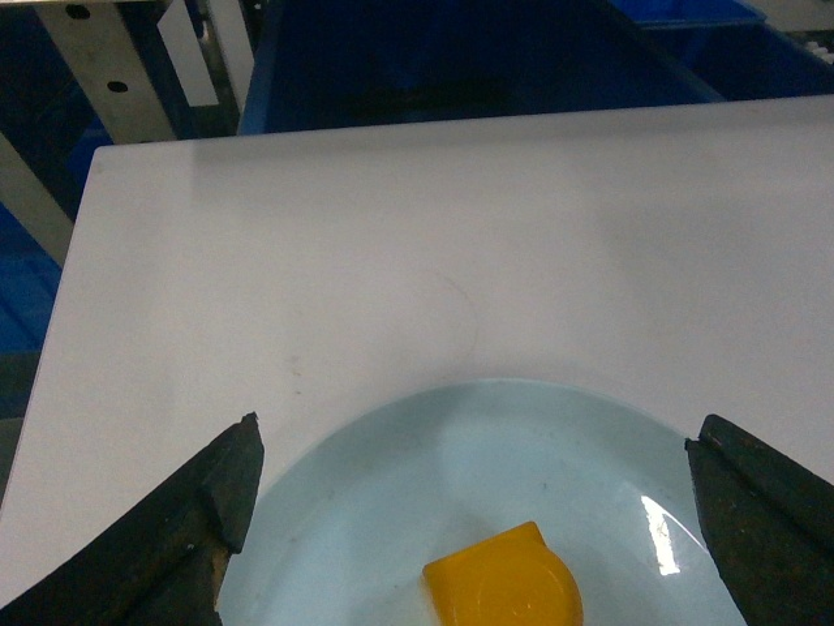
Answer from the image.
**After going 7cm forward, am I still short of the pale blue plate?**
no

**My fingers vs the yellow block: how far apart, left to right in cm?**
Roughly 0.7cm right.

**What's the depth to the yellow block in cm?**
About 10.7cm.

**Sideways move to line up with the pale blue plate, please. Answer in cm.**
Close to 0.1cm left.

